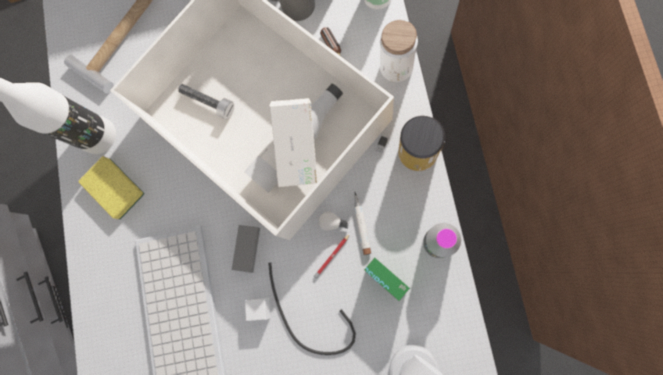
Q: How far is the sponge near <111, 187> from where the picture was taken? (Unit: mm) Tell me briefly.
A: The sponge near <111, 187> sits 929 millimetres from the camera.
Q: The box near <387, 279> vs the spot at pixel <245, 133>, which is nearer the lens? Answer in a sentence.
A: Between the box near <387, 279> and the spot at pixel <245, 133>, the one closer to the camera is the box near <387, 279>.
Q: How far is the spot at pixel <154, 86> from where the picture was taken? (Unit: mm) Answer in a sentence.
A: From the viewpoint of this photo, the spot at pixel <154, 86> is 943 millimetres away.
Q: Is the spot at pixel <387, 137> at less than 600 millimetres from the camera? (Y/N)
A: N.
Q: What's the camera depth reading for the spot at pixel <206, 361>? (Unit: mm) Answer in a sentence.
A: In camera coordinates, the spot at pixel <206, 361> has a depth of 865 millimetres.
